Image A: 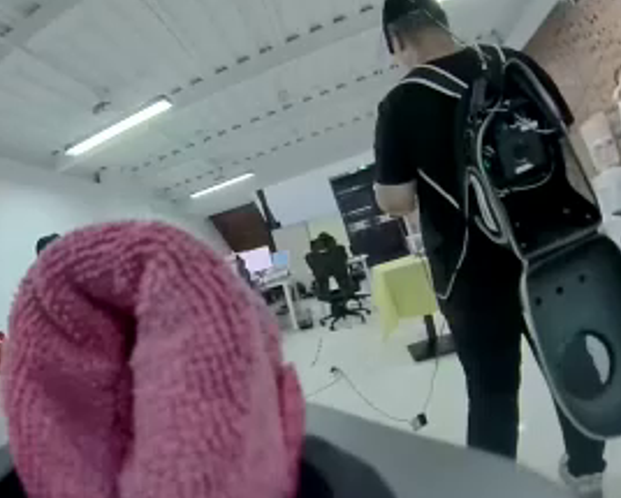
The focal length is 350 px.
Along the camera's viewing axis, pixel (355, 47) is 12.0 feet out.
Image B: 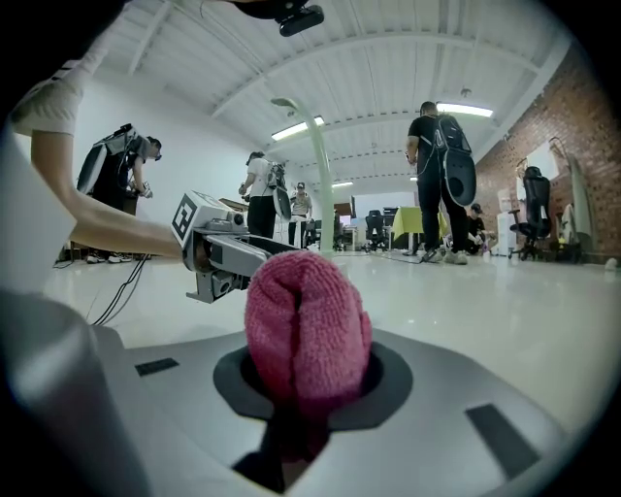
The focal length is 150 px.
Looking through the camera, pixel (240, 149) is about 9.1 feet away.
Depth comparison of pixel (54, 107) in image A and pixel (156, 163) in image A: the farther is pixel (156, 163) in image A.
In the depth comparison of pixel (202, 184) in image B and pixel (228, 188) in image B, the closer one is pixel (202, 184) in image B.
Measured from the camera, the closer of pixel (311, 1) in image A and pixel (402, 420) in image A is pixel (402, 420) in image A.
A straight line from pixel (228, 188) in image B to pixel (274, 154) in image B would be 7.0 feet long.
